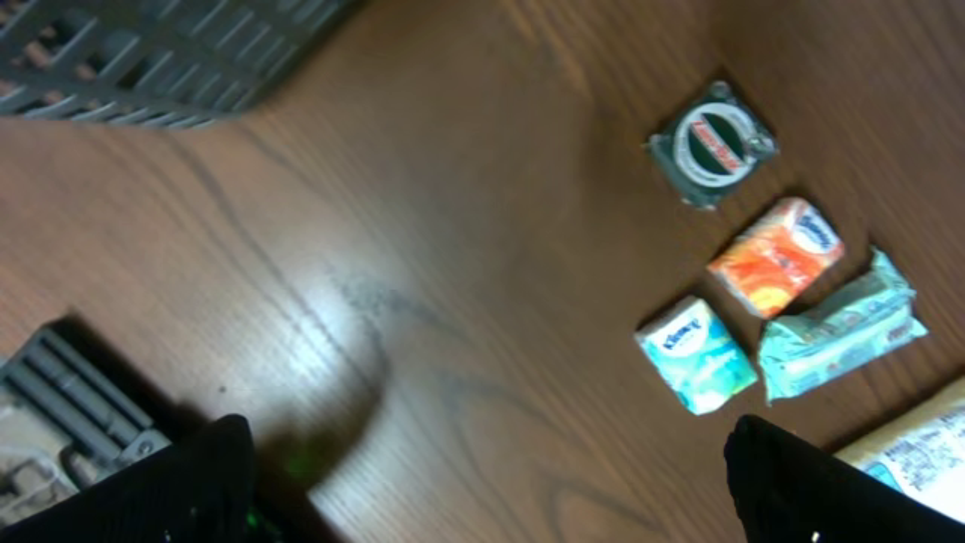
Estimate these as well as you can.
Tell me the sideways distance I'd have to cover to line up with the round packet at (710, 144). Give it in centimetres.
right by 15.0 centimetres

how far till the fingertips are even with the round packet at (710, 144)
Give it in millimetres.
259 millimetres

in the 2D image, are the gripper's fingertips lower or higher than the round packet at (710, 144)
lower

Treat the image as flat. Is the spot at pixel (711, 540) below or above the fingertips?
below

